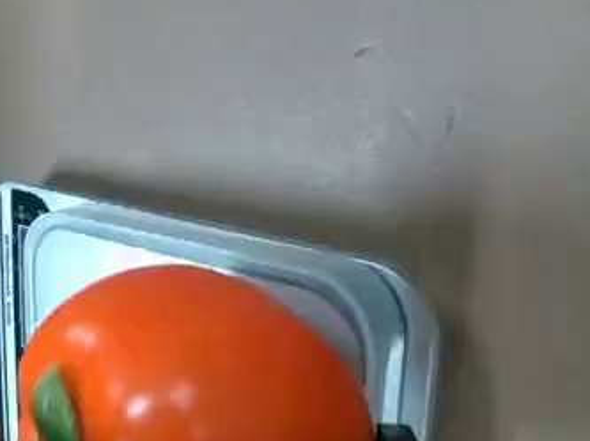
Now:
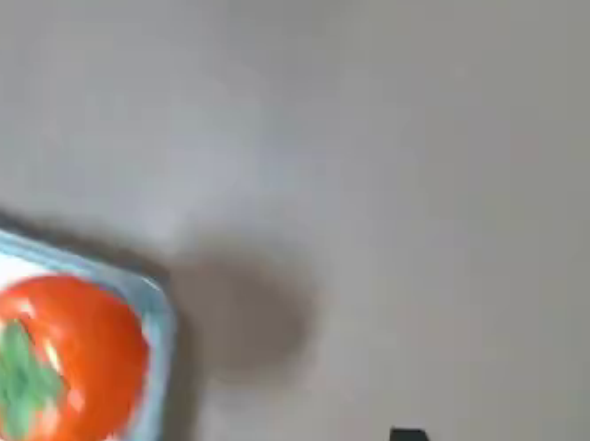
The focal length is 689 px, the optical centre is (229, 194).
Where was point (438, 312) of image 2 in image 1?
out of view
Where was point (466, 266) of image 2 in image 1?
out of view
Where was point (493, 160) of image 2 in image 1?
out of view
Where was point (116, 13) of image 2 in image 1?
out of view
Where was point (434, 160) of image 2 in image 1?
out of view
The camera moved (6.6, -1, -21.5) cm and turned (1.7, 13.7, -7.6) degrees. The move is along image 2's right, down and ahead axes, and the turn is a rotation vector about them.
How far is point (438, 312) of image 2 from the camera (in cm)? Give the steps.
Same point in image 1: out of view, so can't triangulate
Depth ≈ 33.6 cm
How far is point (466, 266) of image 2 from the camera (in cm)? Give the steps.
Same point in image 1: out of view, so can't triangulate
Depth ≈ 32.9 cm
